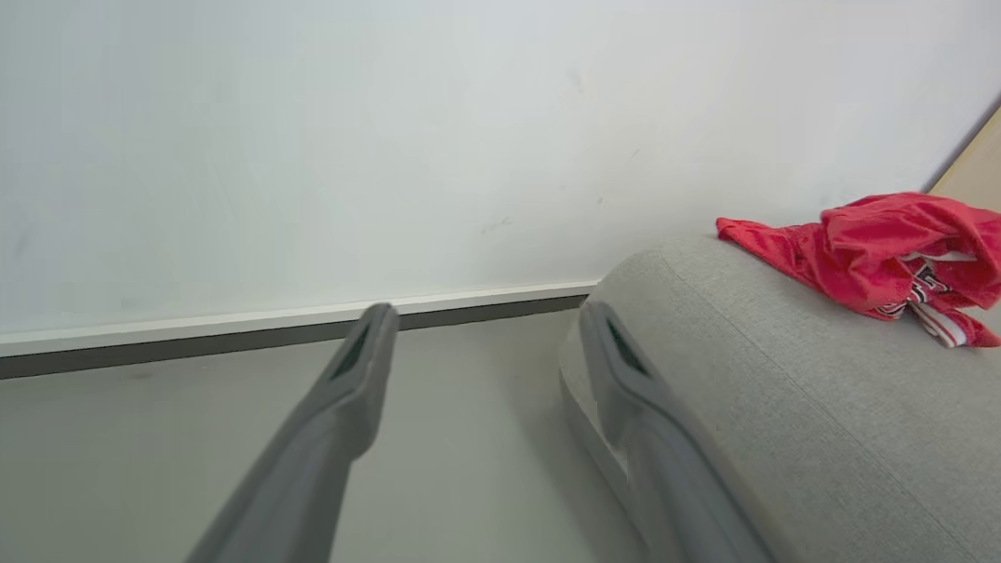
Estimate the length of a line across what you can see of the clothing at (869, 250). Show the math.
Real size ≈ 11.9 cm
Edge pixels: (853, 311), (885, 194)
Apparent size = √((885 - 853)² + (311 - 194)²) = 121 px
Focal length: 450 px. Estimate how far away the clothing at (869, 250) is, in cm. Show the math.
Distance = focal length · real size / apparent size = 450 · 11.9 / 121 = 44.3 cm
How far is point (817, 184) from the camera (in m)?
1.046
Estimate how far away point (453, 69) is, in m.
0.536
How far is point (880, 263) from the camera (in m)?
0.421
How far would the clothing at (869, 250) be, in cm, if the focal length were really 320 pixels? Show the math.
Distance = focal length · real size / apparent size = 320 · 11.9 / 121 = 31.5 cm
